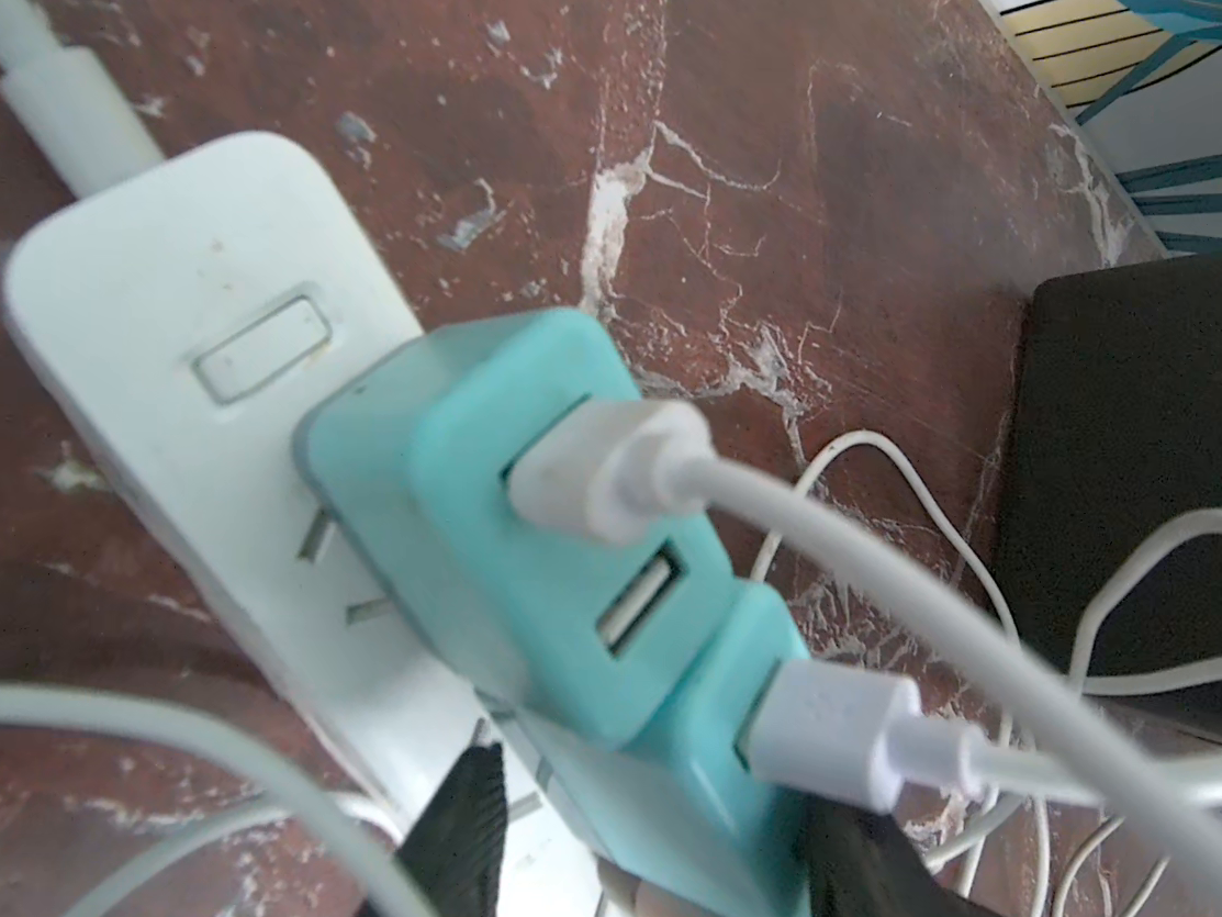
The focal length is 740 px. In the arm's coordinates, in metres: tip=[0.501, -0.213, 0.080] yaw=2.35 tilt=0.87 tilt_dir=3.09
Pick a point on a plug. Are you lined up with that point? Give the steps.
Plug: pixel (572, 623)
Going straight down, the gripper lands at: (646, 775)
Gap right in the picture ~ -0.020 m
Gap up in the picture ~ 0.024 m
Picture right, in the arm's axes = (cos(yaw), sin(yaw)) = (cos(2.35), sin(2.35)) = (-0.703, 0.711)
Picture up, in the arm's axes = (-sin(yaw), cos(yaw)) = (-0.711, -0.703)
Move = gap right * picture right + gap up * picture up = -0.020 * (-0.703, 0.711) + 0.024 * (-0.711, -0.703) = (-0.003, -0.031) m
Goal = tip + move = (0.501, -0.213) + (-0.003, -0.031) = (0.498, -0.244) m
Length of the move = sqrt((-0.003)**2 + (-0.031)**2) = 0.031 m
Lined up (within 0.02 m)? 0.031 >= 0.02, so no
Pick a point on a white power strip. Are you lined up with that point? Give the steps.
White power strip: pixel (199, 298)
Going straight down, the gripper lands at: (646, 775)
Gap right in the picture ~ -0.047 m
Gap up in the picture ~ 0.058 m
Picture right, in the arm's axes = (cos(yaw), sin(yaw)) = (cos(2.35), sin(2.35)) = (-0.703, 0.711)
Picture up, in the arm's axes = (-sin(yaw), cos(yaw)) = (-0.711, -0.703)
Move = gap right * picture right + gap up * picture up = -0.047 * (-0.703, 0.711) + 0.058 * (-0.711, -0.703) = (-0.008, -0.074) m
Goal = tip + move = (0.501, -0.213) + (-0.008, -0.074) = (0.493, -0.287) m
Length of the move = sqrt((-0.008)**2 + (-0.074)**2) = 0.074 m
Lined up (within 0.02 m)? 0.074 >= 0.02, so no
